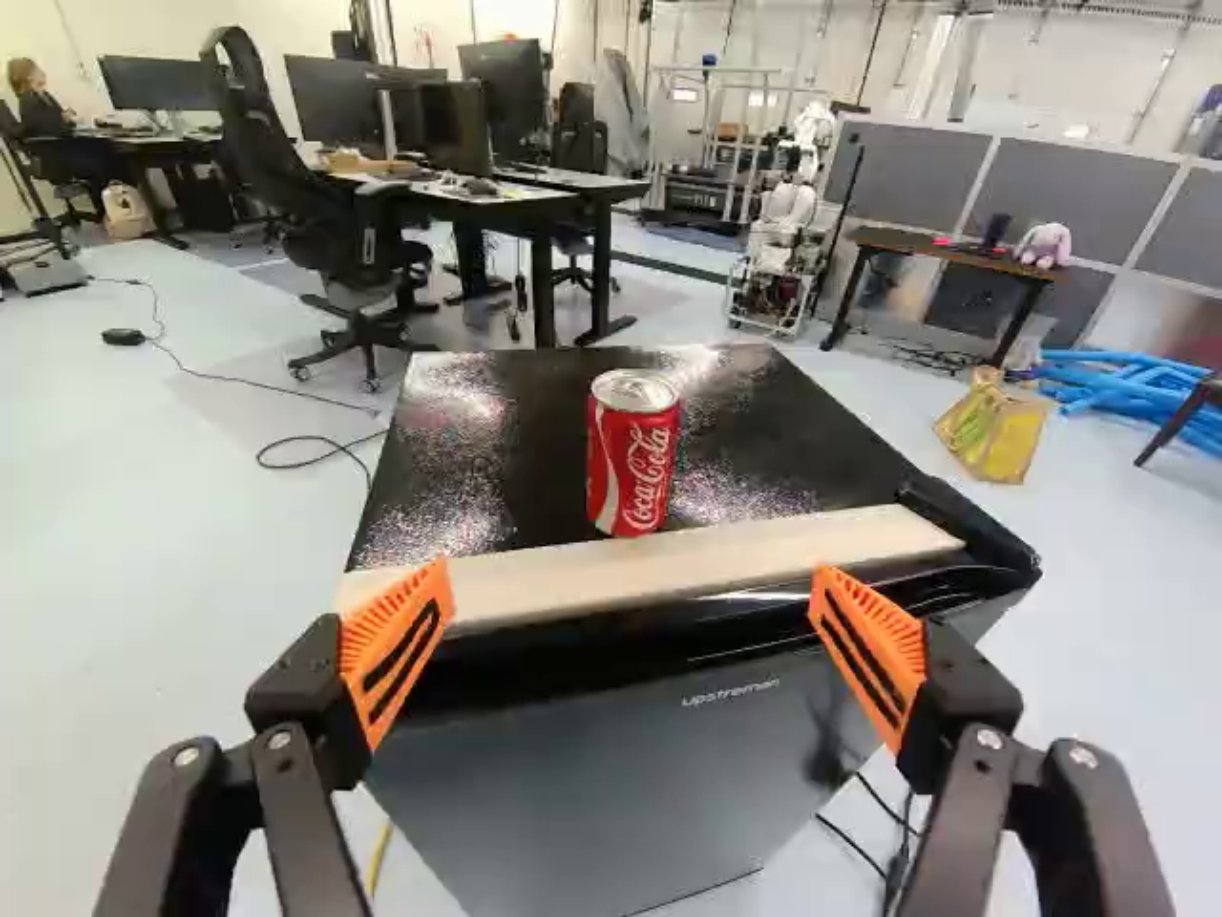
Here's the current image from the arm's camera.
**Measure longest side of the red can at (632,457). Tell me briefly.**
around 112 mm

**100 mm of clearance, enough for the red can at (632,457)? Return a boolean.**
true

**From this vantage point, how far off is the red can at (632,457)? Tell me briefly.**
Maybe 280 mm.

